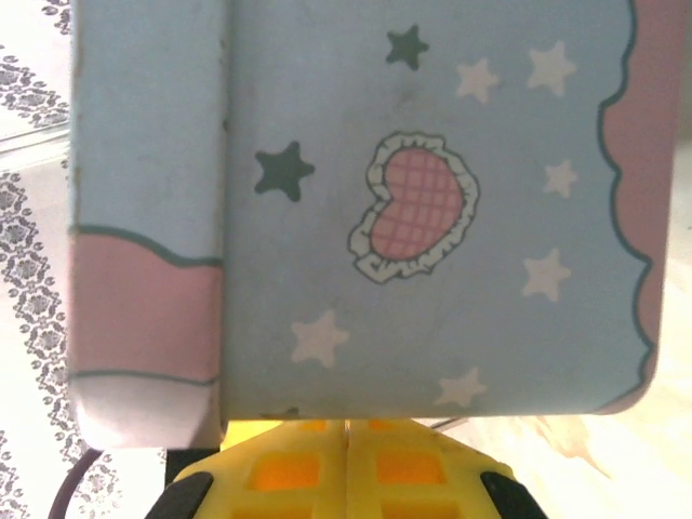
Between the spot at pixel [304, 433] and the spot at pixel [49, 491], the one more in the foreground is the spot at pixel [304, 433].
In this image, the depth of the spot at pixel [501, 444] is roughly 24 centimeters.
The camera sees the spot at pixel [157, 271] at a depth of 5 centimeters.
The depth of the spot at pixel [42, 474] is 66 centimeters.
